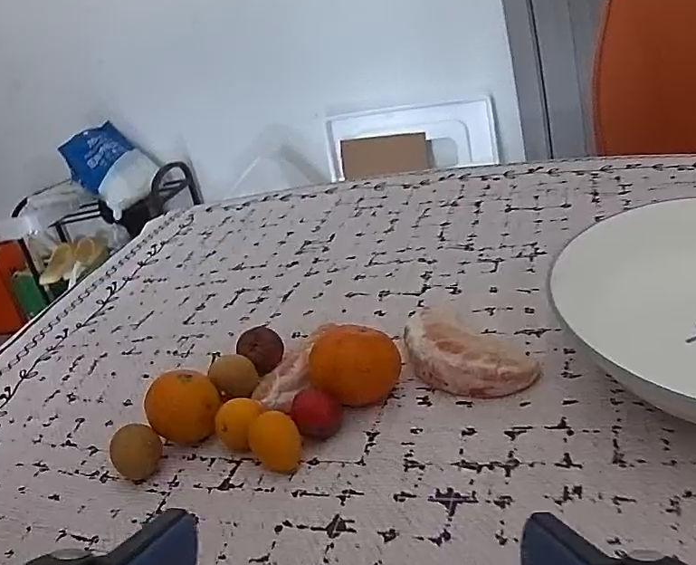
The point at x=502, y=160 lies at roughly 1.81 m from the camera.
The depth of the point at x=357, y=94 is 1.85 m.
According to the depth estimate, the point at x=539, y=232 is 0.45 m from the camera.
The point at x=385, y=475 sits 0.28 m from the camera.
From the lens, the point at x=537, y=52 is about 1.65 m away.
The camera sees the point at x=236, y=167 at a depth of 2.05 m.
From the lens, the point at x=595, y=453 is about 0.26 m away.
